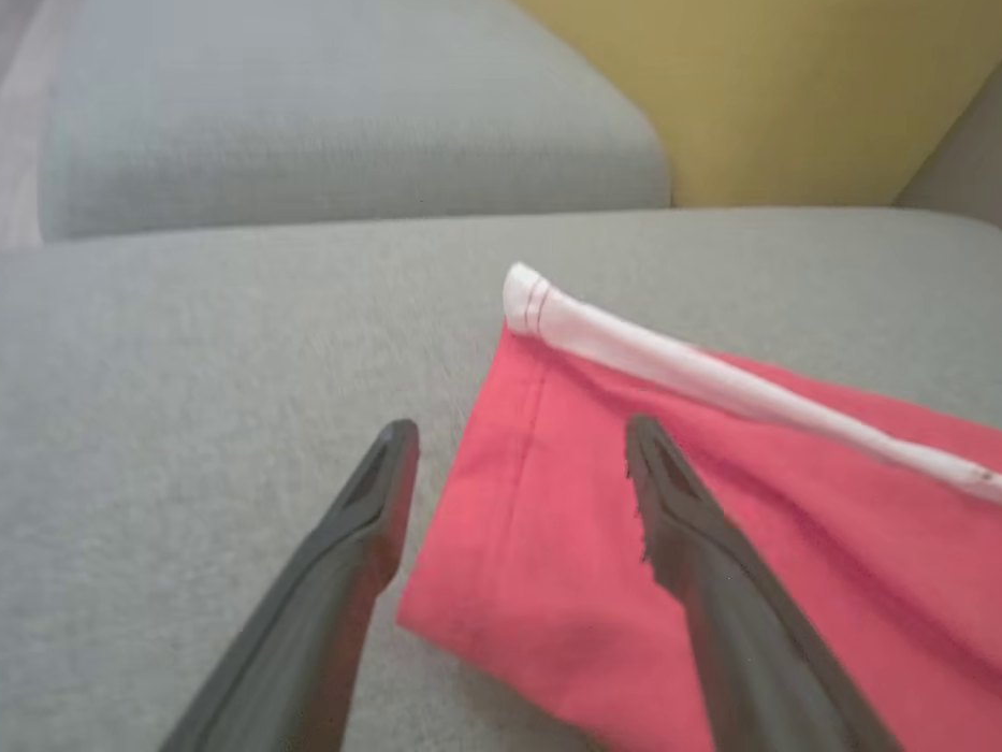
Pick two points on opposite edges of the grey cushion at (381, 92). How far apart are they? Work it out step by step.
Physical size: about 49.9 cm
Edge pixels: (53, 110), (603, 80)
Size in pixels = sqrt((603 - 53)^2 + (110 - 80)^2) = 551 px
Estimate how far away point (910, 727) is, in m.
0.127
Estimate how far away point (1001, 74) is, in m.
0.550
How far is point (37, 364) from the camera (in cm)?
17.0
